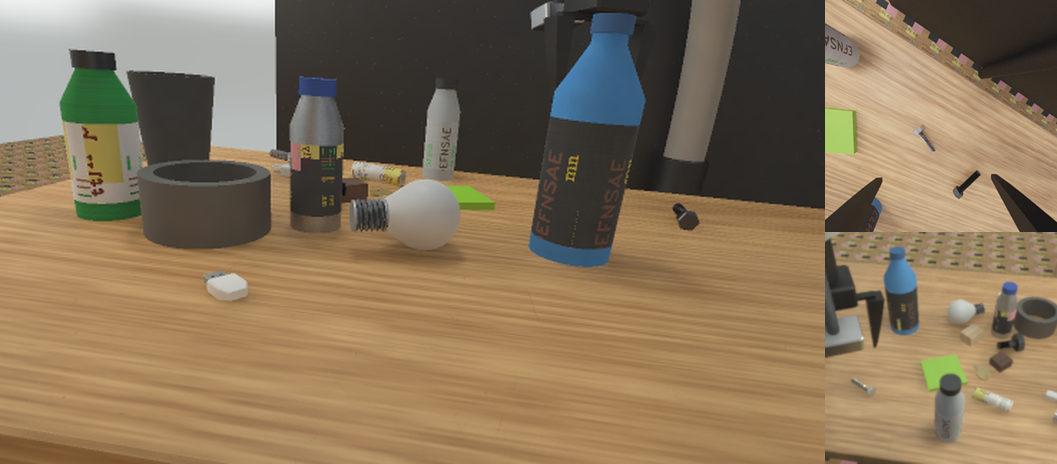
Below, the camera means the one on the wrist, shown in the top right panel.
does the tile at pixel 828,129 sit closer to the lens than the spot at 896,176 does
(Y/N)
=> Y
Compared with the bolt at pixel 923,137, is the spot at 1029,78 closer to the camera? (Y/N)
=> N
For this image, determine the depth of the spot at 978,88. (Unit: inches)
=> 8.0 inches
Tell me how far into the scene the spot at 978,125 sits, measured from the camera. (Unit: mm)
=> 221 millimeters
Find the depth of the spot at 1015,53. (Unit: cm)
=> 59.1 centimeters
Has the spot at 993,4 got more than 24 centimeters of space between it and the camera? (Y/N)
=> Y
